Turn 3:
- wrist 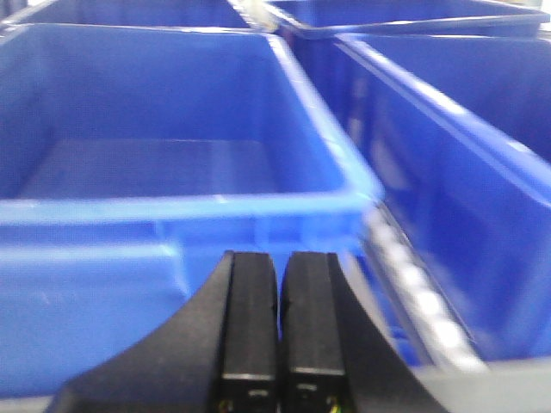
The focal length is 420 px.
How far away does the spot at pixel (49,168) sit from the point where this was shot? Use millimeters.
From the viewpoint of this photo, the spot at pixel (49,168) is 545 millimetres away.
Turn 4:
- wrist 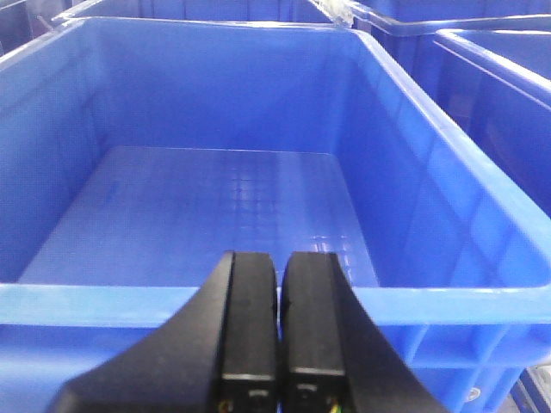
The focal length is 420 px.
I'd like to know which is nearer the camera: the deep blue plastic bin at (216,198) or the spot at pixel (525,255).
Between the deep blue plastic bin at (216,198) and the spot at pixel (525,255), the lens is nearest to the spot at pixel (525,255).
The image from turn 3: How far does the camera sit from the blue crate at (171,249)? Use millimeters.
The z-distance from the camera to the blue crate at (171,249) is 226 millimetres.
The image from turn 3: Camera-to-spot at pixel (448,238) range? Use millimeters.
Seen from the camera, the spot at pixel (448,238) lies at a depth of 386 millimetres.
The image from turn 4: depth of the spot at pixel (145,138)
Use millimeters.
The depth of the spot at pixel (145,138) is 548 millimetres.
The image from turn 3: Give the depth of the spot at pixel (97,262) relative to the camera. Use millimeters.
The camera sees the spot at pixel (97,262) at a depth of 222 millimetres.
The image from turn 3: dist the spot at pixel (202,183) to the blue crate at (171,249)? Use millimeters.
The distance of the spot at pixel (202,183) from the blue crate at (171,249) is about 317 millimetres.
